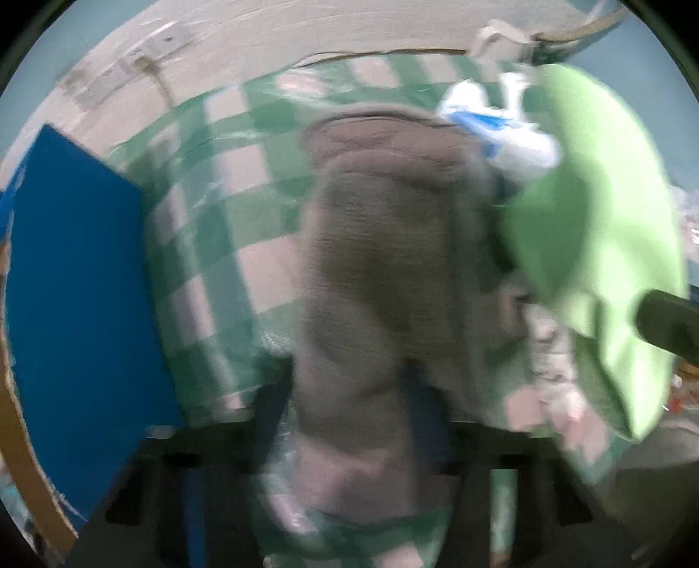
- Camera-to-surface at column 388, row 403 range?
1: 2.3 inches 2: 1.3 inches 3: 7.4 inches 4: 4.2 inches
- 4
- Camera-to-surface at column 530, row 379 range?
1: 7.0 inches 2: 9.8 inches 3: 5.0 inches
- 3
- Camera-to-surface at column 188, row 412 range?
1: 10.6 inches 2: 5.1 inches
- 2
- Camera-to-surface at column 347, row 98 range?
1: 2.7 inches 2: 5.6 inches
- 2
- Camera-to-surface at column 196, row 264 range?
1: 5.1 inches 2: 0.8 inches 3: 1.5 inches 4: 2.7 inches
- 1
- Camera-to-surface at column 183, row 268 range?
1: 5.2 inches 2: 2.5 inches 3: 10.8 inches 4: 22.5 inches
- 1
